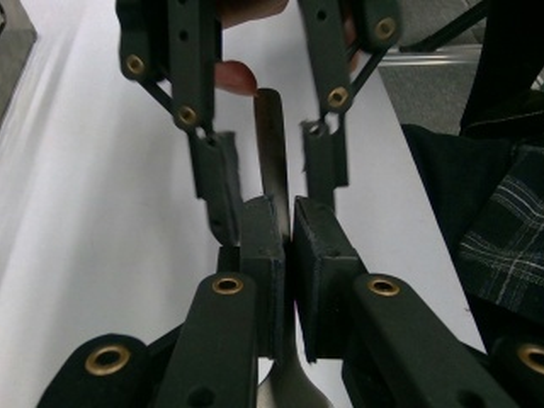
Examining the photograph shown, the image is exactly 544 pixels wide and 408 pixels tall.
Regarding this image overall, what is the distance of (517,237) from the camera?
27.2cm

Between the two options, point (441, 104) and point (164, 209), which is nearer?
point (164, 209)

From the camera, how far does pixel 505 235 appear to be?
274 mm

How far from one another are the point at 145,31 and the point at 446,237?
0.835ft

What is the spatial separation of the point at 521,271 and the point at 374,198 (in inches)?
4.79

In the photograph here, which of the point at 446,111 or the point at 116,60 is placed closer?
the point at 116,60

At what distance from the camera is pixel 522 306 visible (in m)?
0.245

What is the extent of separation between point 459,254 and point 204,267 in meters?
0.192

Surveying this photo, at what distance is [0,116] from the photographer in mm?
236

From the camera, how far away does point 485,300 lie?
0.255 meters

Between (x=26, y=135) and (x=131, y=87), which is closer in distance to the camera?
(x=26, y=135)

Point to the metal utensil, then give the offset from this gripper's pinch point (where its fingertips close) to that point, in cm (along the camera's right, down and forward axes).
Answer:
(272, 135), offset (-0.3, -3.4, 2.8)

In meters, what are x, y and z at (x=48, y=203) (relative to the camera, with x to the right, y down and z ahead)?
(-0.131, 0.000, 0.207)

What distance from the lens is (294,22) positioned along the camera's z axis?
0.302m

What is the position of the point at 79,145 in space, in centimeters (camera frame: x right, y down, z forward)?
(-12.5, -3.8, 23.0)

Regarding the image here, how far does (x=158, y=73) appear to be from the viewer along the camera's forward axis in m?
0.121

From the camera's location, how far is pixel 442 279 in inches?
7.49

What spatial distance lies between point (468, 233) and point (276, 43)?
0.670 feet
